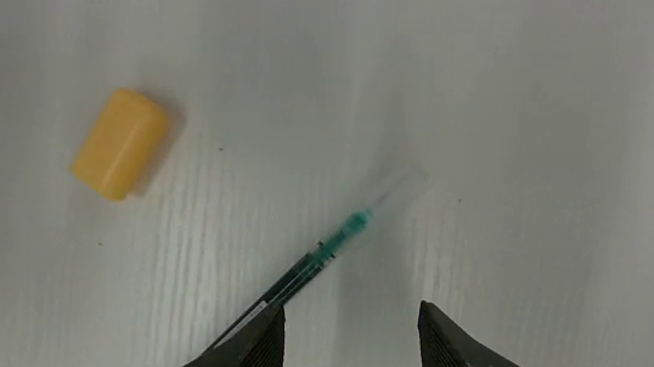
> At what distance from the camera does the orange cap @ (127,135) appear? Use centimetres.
17.9 cm
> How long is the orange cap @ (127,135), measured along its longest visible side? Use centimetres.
4.0 cm
